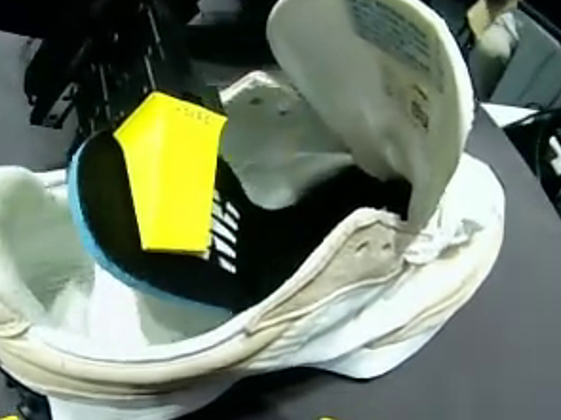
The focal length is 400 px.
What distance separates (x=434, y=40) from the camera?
0.08 m

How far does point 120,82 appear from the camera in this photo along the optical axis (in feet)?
0.36

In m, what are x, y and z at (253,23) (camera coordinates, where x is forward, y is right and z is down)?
(0.393, -0.018, -0.197)

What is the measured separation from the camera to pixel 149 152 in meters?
0.10

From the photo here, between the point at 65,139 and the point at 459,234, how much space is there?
9.78 inches

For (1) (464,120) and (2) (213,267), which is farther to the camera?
(2) (213,267)

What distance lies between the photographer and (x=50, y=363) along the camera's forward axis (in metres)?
0.09

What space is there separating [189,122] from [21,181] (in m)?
0.06

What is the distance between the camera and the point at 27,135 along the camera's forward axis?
248mm

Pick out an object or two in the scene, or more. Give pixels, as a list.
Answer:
- shoe (166,343)

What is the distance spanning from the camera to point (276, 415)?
0.566ft

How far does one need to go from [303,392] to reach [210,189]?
0.12 metres

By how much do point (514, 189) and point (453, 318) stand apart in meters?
0.17

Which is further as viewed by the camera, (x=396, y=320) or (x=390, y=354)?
(x=390, y=354)

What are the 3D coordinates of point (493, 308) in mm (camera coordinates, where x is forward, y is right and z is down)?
(239, 147, 57)

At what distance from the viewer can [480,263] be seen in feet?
0.62

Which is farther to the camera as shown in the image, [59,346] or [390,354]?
[390,354]

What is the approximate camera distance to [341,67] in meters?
0.12
